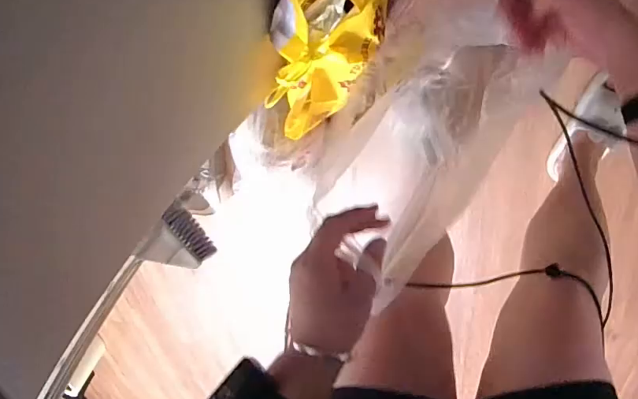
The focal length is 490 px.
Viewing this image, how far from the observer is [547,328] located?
1.721 ft

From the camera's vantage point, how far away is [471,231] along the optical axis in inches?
43.01

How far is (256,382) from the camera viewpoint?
1.267 ft

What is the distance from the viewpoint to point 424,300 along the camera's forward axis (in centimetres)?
60.6

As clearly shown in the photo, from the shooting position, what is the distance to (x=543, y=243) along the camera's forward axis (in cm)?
64.1

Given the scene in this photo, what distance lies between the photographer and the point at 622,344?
4.060 feet

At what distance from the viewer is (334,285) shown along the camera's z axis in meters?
0.430
